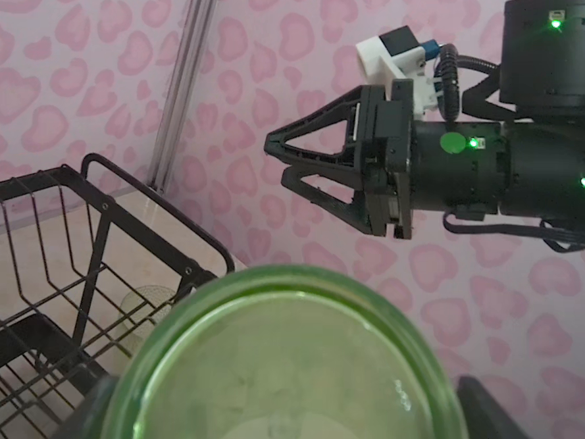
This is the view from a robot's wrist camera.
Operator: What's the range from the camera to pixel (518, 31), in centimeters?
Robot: 24.9 centimeters
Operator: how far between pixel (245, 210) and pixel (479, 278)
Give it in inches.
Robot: 16.3 inches
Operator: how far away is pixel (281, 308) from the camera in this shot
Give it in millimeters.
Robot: 93 millimeters
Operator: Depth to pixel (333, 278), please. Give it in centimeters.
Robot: 9.3 centimeters
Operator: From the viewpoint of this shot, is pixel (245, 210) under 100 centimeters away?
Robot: Yes
